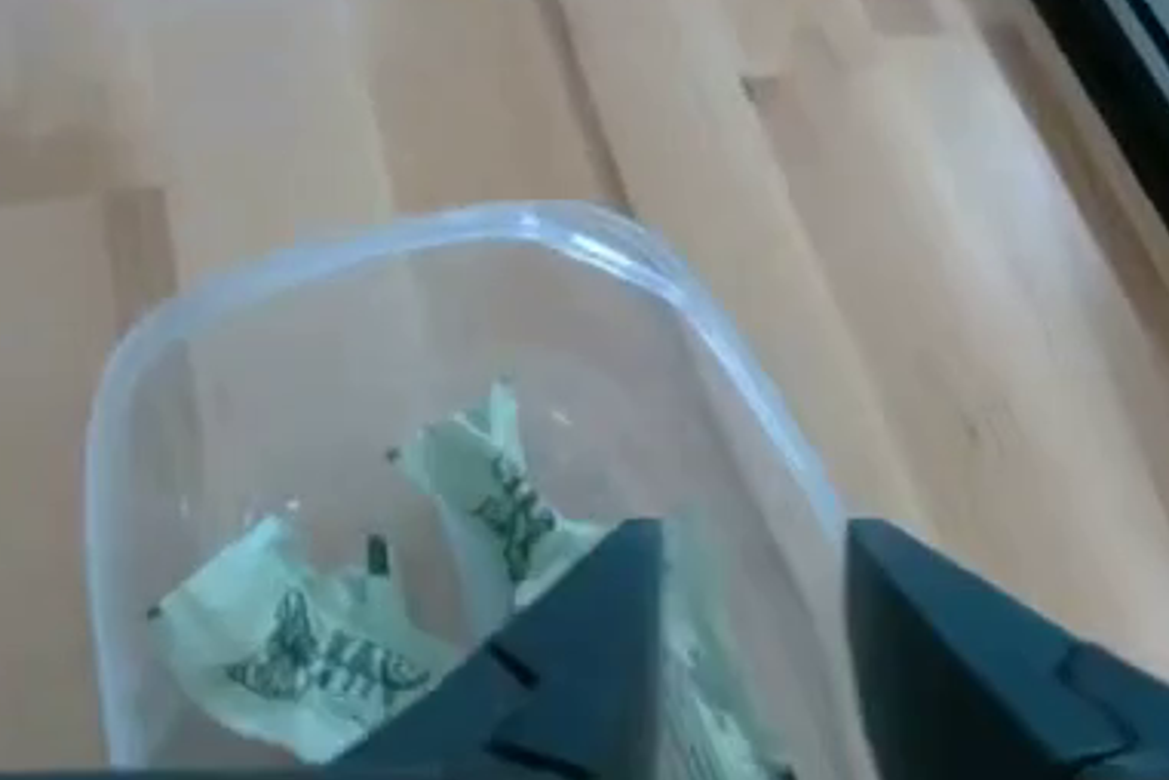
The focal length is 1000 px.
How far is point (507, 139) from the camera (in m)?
0.22
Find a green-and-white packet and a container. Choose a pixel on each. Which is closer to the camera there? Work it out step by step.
Green-and-white packet: at (302, 655), depth ≈ 14.3 cm
Container: at (342, 342), depth ≈ 19.4 cm
Depths: 14.3 < 19.4
Answer: green-and-white packet
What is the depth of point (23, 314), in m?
0.18
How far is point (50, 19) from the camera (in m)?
0.21
